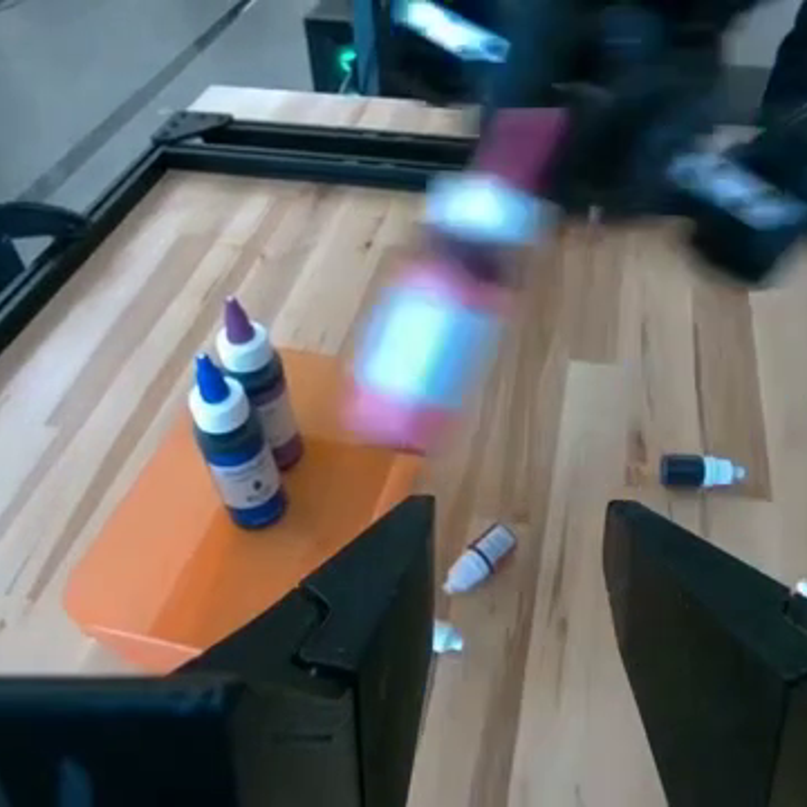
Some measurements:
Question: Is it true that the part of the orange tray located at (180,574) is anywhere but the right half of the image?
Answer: Yes.

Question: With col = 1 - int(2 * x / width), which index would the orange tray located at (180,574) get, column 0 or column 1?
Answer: Column 1.

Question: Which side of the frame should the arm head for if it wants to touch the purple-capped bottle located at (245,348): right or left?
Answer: Left.

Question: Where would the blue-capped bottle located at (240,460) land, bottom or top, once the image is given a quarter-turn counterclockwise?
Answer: Bottom.

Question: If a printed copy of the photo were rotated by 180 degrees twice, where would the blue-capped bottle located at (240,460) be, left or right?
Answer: Left.

